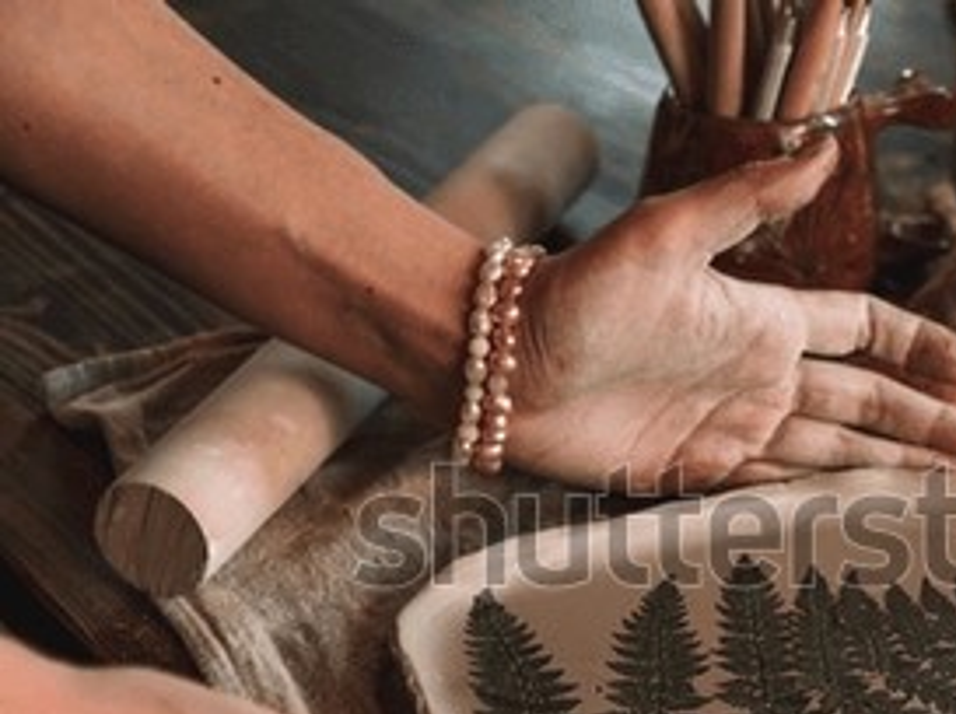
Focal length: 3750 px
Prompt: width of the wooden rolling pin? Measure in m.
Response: 0.04 metres

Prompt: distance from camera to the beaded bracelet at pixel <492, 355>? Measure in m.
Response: 1.27 metres

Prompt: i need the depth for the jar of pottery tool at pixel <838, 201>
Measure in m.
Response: 1.36 metres

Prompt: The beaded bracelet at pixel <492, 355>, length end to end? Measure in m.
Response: 0.08 metres

